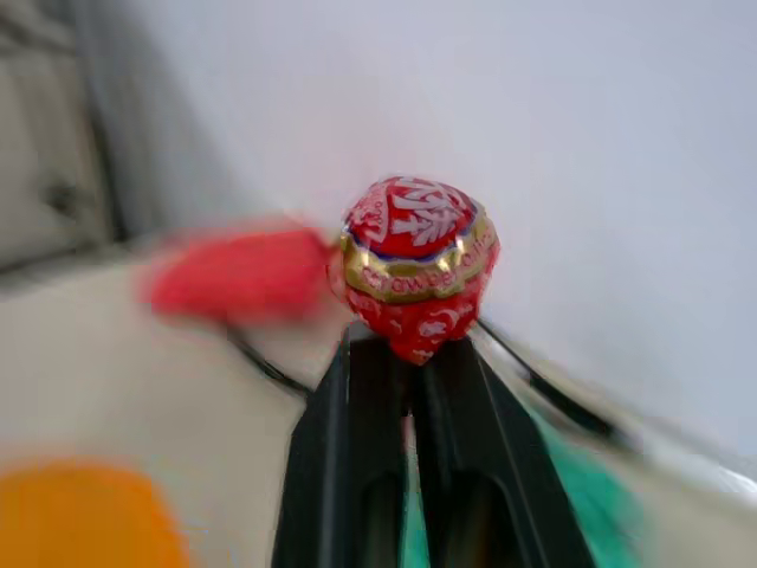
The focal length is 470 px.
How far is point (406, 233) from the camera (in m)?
0.068
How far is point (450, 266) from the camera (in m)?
0.068
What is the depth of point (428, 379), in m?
0.068
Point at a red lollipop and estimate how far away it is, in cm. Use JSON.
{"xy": [414, 263], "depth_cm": 6.7}
